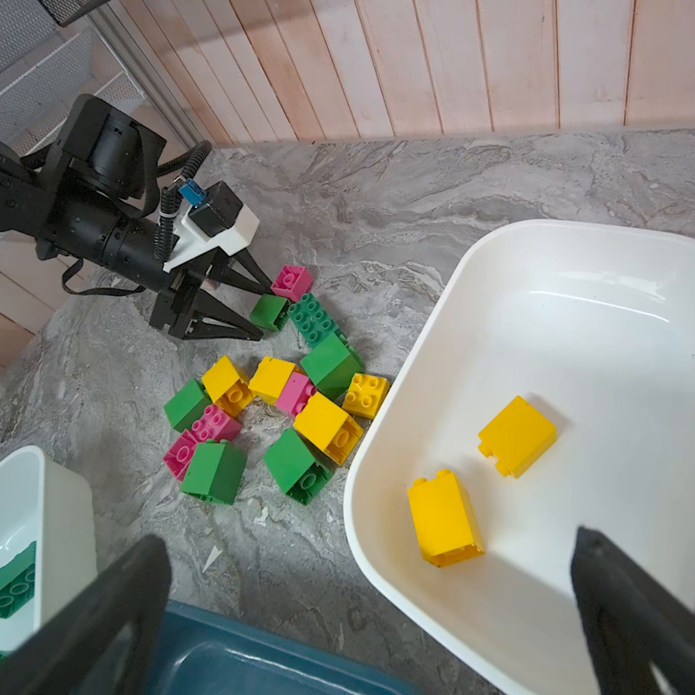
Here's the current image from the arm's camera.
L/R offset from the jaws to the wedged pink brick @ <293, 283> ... Left by 2.9 inches.
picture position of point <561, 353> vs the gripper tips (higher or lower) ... Higher.
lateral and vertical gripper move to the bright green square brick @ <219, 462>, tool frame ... Left by 4.6 inches, down by 6.4 inches.
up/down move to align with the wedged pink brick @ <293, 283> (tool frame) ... Down by 3.1 inches.
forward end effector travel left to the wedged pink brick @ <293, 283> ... 13.8 inches.
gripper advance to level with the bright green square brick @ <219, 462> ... 7.6 inches.
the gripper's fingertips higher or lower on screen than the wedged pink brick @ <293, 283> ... Lower.
